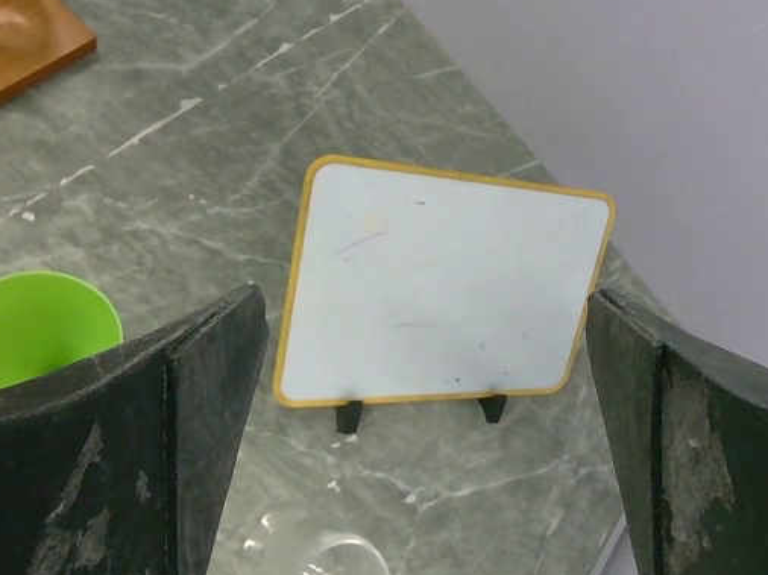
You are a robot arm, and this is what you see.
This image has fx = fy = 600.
How far is the board seen at (442,284) from where the fingertips are? Round it.
=> Around 0.37 m
